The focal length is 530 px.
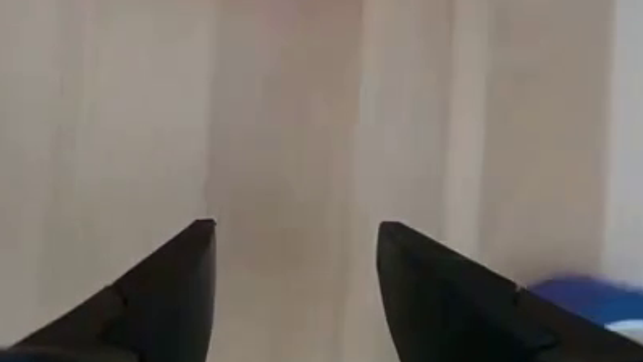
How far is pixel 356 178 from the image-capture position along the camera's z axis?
0.172m

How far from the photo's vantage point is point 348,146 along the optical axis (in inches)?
6.73

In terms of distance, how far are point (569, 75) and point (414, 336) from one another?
0.137 m

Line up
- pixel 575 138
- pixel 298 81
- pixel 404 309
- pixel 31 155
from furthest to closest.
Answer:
pixel 575 138 → pixel 298 81 → pixel 31 155 → pixel 404 309

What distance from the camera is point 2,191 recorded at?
14.3cm

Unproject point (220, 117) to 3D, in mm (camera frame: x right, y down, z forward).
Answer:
(-32, -20, 160)

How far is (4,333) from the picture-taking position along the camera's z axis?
0.145m

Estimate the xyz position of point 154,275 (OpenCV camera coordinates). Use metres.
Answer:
(-0.025, 0.014, 0.076)

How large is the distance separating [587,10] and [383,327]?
0.427ft

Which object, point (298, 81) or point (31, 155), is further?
point (298, 81)

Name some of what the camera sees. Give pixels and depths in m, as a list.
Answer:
- blue tape roll (619, 314): 0.182 m

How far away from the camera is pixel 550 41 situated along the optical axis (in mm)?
189

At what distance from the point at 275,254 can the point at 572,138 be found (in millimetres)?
111

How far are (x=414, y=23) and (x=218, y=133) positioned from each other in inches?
2.92

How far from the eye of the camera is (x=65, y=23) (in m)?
0.147

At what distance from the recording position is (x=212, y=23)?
0.159 meters

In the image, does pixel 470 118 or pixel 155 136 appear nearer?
pixel 155 136

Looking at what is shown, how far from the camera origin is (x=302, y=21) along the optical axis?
0.166 metres
